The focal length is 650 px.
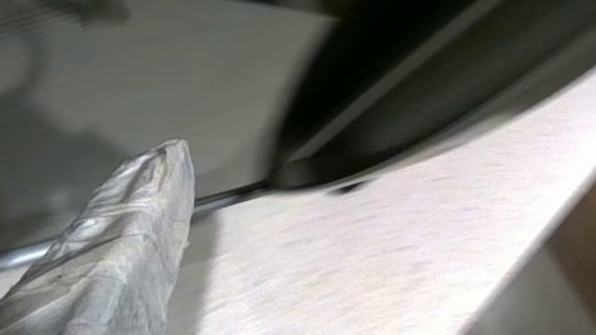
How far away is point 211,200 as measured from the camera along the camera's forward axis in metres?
0.301

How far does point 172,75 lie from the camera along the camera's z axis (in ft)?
1.027

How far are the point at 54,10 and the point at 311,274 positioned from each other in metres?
0.162

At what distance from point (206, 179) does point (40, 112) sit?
7.2 centimetres

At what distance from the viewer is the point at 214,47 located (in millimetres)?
332

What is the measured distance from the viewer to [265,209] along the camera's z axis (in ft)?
1.028

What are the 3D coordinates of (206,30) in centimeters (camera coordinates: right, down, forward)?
(-4.4, -6.8, 33.4)

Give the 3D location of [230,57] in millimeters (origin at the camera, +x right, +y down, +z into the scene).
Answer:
(-32, -55, 335)

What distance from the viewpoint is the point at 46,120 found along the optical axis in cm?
27.3

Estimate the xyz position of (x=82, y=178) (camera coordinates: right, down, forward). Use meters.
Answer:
(-0.085, 0.005, 0.272)

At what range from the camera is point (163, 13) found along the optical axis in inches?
12.70

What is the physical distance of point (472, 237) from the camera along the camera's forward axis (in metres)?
0.386

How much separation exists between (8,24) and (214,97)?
0.294 ft

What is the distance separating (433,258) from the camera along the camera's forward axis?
14.19 inches

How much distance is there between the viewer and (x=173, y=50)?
1.044 ft
